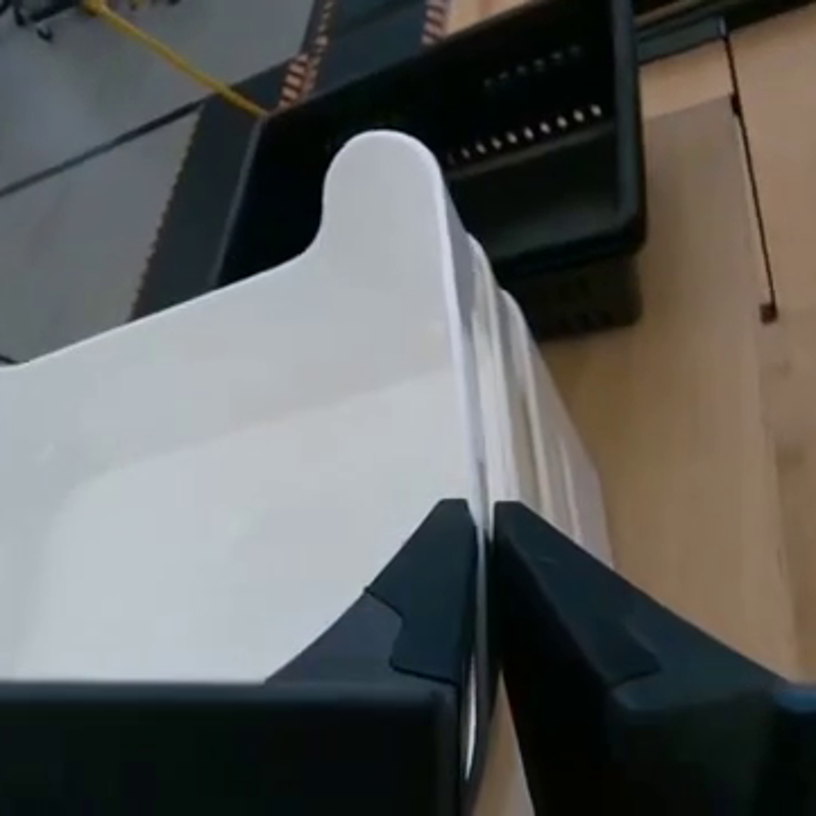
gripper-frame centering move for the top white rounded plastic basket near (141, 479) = Left: 0.10 metres, then down: 0.05 metres.
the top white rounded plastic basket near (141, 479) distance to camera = 0.24 metres.
